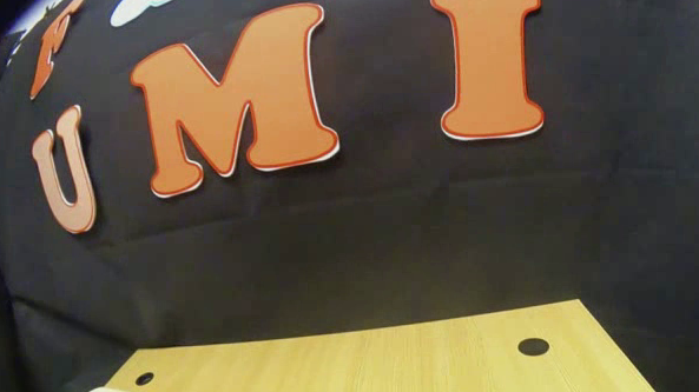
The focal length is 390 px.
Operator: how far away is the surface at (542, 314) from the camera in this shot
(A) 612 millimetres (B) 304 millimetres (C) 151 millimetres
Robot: A
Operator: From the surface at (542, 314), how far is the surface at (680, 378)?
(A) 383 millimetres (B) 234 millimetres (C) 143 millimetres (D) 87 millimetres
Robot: A
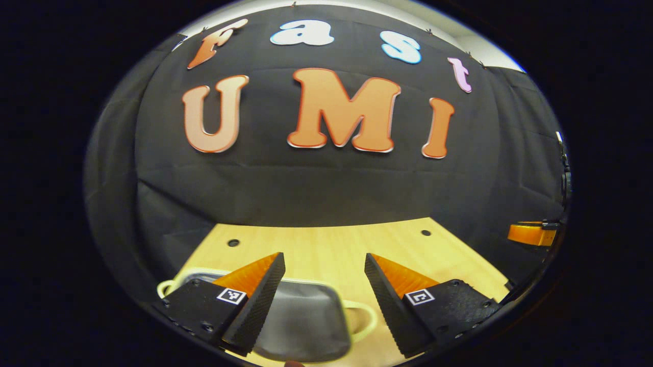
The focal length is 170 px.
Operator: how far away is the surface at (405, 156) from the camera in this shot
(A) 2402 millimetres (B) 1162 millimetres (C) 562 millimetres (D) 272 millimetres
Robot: C
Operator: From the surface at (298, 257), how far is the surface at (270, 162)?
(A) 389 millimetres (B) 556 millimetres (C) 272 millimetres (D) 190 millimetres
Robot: A
